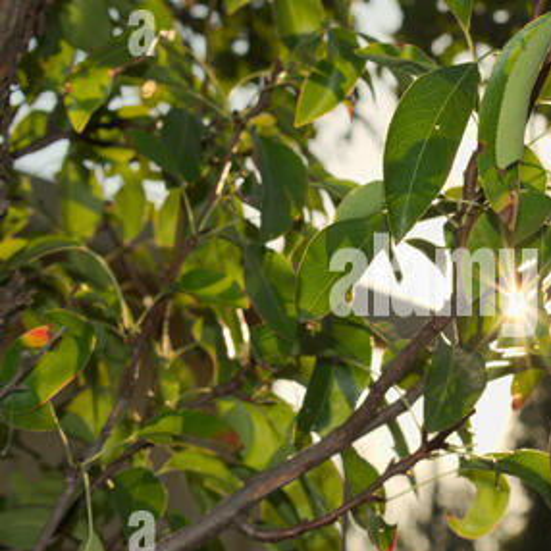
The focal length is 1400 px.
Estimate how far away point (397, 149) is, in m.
0.542
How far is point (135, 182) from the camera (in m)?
0.996
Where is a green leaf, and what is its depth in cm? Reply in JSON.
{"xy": [426, 141], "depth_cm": 54.5}
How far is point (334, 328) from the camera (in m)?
0.758
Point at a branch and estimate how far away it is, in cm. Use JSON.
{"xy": [147, 332], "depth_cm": 79.0}
